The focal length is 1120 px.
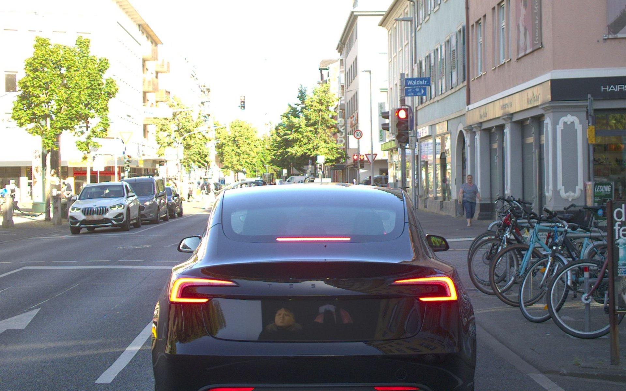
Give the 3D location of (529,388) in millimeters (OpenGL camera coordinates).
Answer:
(1575, -1412, -8055)

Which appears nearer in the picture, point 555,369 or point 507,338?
point 555,369

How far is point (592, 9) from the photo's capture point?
88.6 feet

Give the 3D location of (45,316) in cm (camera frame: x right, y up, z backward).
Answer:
(-293, -138, -1234)

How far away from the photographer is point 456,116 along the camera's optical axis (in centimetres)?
4473

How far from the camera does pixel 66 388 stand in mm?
8127

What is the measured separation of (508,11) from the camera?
34.2 m

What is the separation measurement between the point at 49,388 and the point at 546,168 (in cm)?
2358

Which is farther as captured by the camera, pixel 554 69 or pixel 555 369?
pixel 554 69

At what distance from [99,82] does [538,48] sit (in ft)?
90.0

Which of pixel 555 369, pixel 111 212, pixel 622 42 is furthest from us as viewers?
pixel 111 212

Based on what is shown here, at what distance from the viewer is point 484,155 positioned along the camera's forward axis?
39.0 meters

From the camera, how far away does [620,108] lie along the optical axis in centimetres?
2687

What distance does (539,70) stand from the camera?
29870 millimetres

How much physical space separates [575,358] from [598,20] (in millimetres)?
19197

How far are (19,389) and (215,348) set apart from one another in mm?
2889

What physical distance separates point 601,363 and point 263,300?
13.6ft

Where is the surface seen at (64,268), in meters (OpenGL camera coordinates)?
(-4.22, -1.31, -19.12)

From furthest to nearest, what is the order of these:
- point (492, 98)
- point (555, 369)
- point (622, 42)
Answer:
1. point (492, 98)
2. point (622, 42)
3. point (555, 369)

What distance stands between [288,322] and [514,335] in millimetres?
5300

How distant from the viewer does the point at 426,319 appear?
567 centimetres

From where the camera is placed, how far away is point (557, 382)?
27.3 feet

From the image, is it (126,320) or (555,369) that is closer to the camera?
(555,369)
